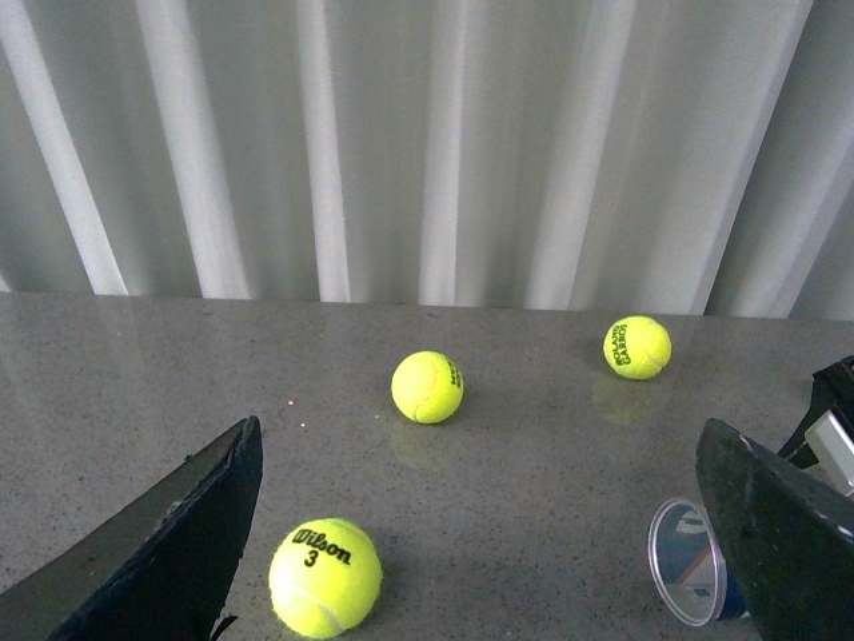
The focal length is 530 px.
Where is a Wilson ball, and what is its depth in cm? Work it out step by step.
Pixel: (326, 577)
Endpoints: (271, 596), (380, 559)
Size in the image = sqrt((380 - 271)**2 + (596 - 559)**2) = 115 px
True size ~ 6.8 cm
Distance = focal length * true size / size in the image = 530 * 6.8 / 115 = 31.3 cm
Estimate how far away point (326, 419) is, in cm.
51.1
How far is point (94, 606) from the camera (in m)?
0.06
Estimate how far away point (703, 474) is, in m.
0.10
